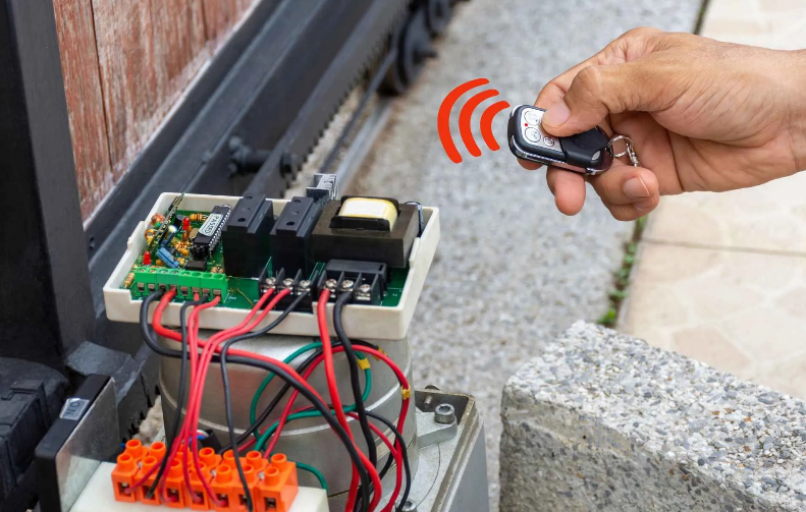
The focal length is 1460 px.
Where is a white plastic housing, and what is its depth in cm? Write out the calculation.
Pixel: (293, 322)
Edge pixels: (110, 276), (419, 294)
Size in the image = sqrt((419 - 110)^2 + (294 - 276)^2) = 310 px
Real size: about 14.9 cm
Distance from the camera = focal length * real size / size in the image = 1460 * 14.9 / 310 = 70.2 cm
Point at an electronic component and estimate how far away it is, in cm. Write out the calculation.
Pixel: (365, 238)
Edge pixels: (311, 237), (416, 237)
Size in the image = 416 - 311 = 105 px
Real size: about 5.0 cm
Distance from the camera = focal length * real size / size in the image = 1460 * 5.0 / 105 = 69.5 cm
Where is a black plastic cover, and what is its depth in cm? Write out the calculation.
Pixel: (249, 236)
Edge pixels: (240, 276), (257, 194)
Size in the image = sqrt((257 - 240)^2 + (276 - 194)^2) = 84 px
Real size: about 4.1 cm
Distance from the camera = focal length * real size / size in the image = 1460 * 4.1 / 84 = 71.3 cm
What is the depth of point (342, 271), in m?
0.69
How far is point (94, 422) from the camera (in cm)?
72.3
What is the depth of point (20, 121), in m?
0.79
